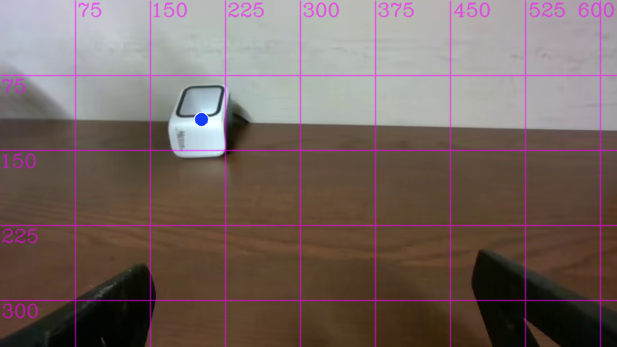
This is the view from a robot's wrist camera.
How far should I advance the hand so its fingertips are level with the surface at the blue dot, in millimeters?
389
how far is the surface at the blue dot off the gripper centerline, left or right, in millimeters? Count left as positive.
161
